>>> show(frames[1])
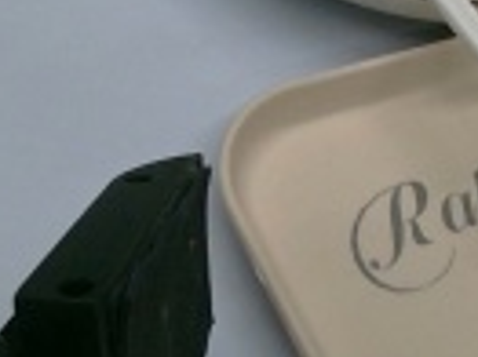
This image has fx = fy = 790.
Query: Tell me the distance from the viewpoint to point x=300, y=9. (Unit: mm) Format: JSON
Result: {"result_mm": 266}
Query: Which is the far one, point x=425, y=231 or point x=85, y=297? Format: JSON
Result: {"result": "point x=425, y=231"}
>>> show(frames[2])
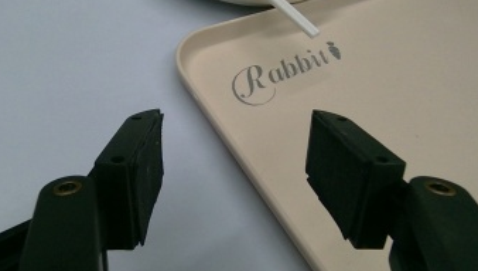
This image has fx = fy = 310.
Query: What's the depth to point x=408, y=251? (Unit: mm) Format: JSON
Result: {"result_mm": 73}
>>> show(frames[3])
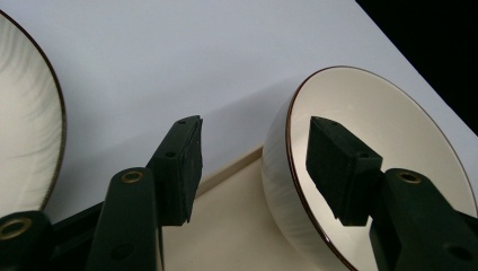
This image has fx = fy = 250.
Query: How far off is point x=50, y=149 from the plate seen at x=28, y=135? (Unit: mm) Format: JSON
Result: {"result_mm": 14}
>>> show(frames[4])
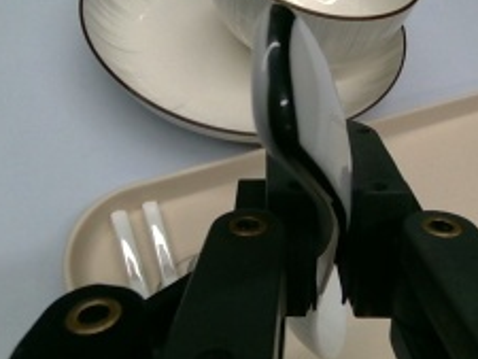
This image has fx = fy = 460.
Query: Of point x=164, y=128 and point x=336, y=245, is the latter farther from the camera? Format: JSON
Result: {"result": false}
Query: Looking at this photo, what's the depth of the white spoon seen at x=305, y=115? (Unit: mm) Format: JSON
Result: {"result_mm": 71}
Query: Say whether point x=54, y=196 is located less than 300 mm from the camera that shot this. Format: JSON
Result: {"result": true}
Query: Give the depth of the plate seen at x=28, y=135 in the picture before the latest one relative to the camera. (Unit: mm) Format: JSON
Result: {"result_mm": 123}
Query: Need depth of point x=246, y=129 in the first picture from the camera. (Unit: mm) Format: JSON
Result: {"result_mm": 219}
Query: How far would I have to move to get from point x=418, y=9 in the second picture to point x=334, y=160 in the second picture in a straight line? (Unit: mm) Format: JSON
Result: {"result_mm": 283}
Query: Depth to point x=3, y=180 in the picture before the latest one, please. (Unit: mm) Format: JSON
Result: {"result_mm": 115}
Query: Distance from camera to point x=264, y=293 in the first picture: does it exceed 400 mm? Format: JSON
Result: {"result": false}
